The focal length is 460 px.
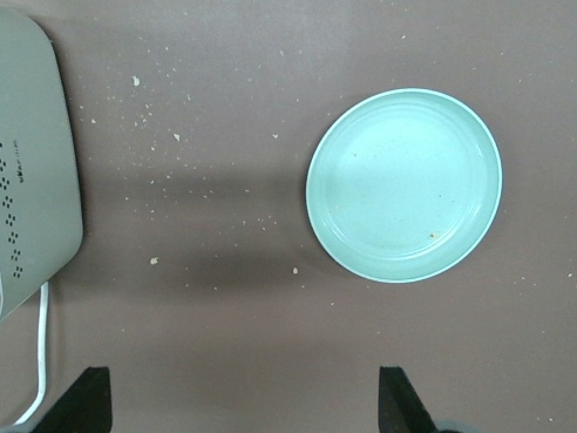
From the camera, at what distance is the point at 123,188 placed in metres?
0.459

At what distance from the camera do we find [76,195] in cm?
43.5

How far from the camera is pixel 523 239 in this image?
50.7 centimetres

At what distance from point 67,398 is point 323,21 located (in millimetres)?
397

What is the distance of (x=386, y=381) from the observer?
5.66 inches

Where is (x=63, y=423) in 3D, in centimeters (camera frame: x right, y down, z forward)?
(-5.8, 5.4, 11.7)

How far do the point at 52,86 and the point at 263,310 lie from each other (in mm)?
307

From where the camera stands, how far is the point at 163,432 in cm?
54.1

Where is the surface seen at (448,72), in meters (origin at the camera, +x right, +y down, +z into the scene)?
(0.159, -0.144, 0.452)

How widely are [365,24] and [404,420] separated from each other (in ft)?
1.304

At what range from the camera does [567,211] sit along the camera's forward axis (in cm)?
50.2

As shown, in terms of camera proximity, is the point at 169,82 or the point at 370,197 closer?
the point at 169,82

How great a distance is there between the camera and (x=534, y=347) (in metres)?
0.546

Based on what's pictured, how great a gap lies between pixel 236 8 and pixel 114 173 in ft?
0.659

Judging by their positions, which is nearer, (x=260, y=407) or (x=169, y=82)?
(x=169, y=82)

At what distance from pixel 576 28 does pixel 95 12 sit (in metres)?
0.467

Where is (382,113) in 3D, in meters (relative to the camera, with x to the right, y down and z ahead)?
(0.093, -0.102, 0.450)

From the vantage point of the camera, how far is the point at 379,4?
1.411 ft

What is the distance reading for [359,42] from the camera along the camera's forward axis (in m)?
0.438

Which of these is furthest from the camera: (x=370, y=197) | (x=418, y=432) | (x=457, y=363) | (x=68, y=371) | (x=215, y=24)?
(x=457, y=363)

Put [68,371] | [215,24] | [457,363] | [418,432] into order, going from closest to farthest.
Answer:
[418,432], [215,24], [68,371], [457,363]

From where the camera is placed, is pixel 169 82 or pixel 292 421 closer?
pixel 169 82

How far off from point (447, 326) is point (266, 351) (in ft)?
0.687
